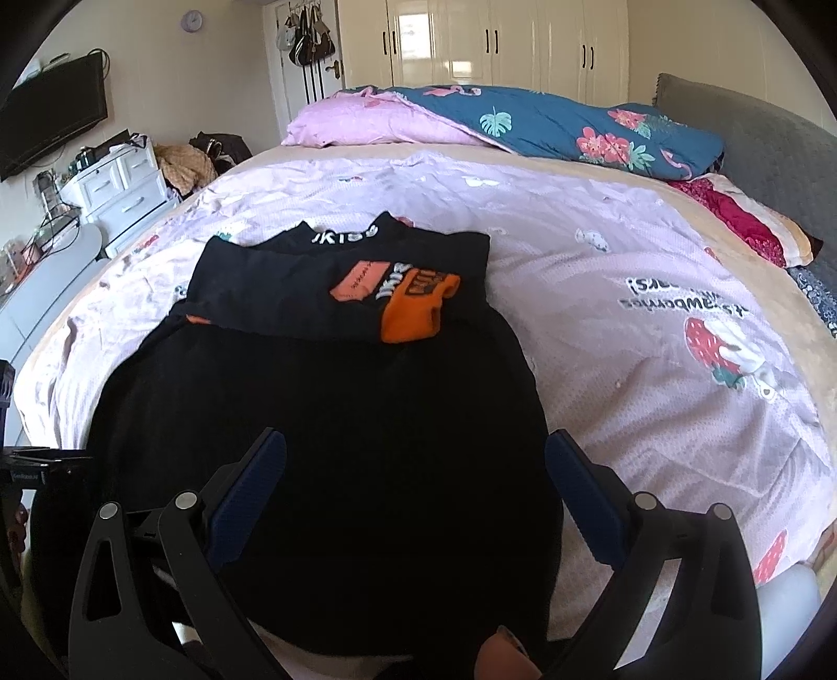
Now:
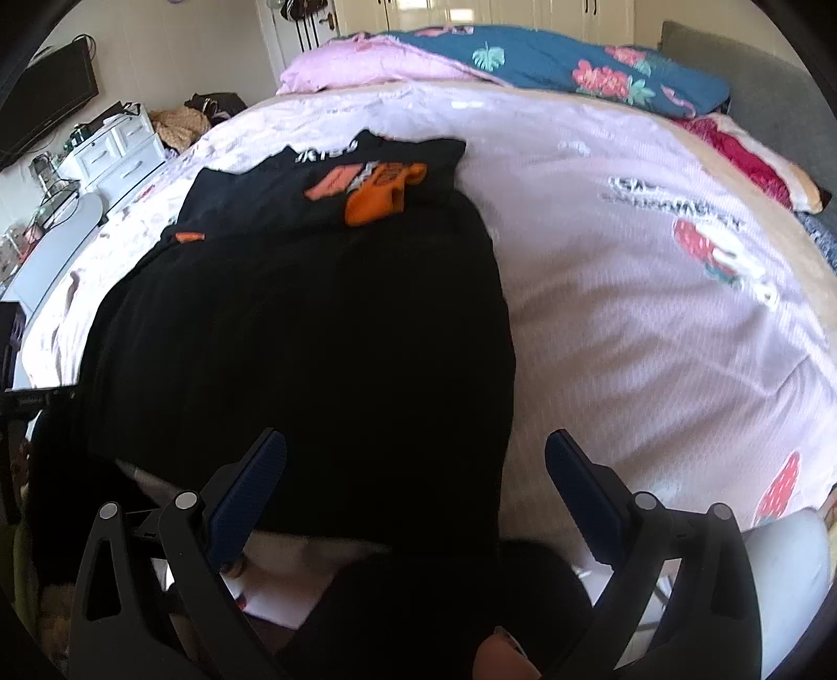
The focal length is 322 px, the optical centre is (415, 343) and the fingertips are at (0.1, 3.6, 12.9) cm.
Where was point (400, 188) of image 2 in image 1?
[438, 306]
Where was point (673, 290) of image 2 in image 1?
[687, 411]
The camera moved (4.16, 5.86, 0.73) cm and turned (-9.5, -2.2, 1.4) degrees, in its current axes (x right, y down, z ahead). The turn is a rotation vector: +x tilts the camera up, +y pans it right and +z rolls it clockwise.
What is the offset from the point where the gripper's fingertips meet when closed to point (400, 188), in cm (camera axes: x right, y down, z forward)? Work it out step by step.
In image 1: (438, 306)
Lens distortion: too large to triangulate
Estimated depth ≈ 25.7 cm
Right of the camera ≈ -1.3 cm
Down from the camera ≈ -13.6 cm
Offset = (right, down, depth) − fingertips = (-1.3, -13.6, 25.7) − (0.1, 3.6, 12.9) = (-1.4, -17.2, 12.8) cm
Would closing now pinch that exact spot? no
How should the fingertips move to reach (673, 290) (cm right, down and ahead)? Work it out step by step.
In image 1: (687, 411)
Lens distortion: too large to triangulate
Estimated depth ≈ 17.8 cm
Right of the camera ≈ 19.0 cm
Down from the camera ≈ -4.0 cm
Offset = (right, down, depth) − fingertips = (19.0, -4.0, 17.8) − (0.1, 3.6, 12.9) = (18.9, -7.6, 4.9) cm
Would closing now pinch that exact spot? no
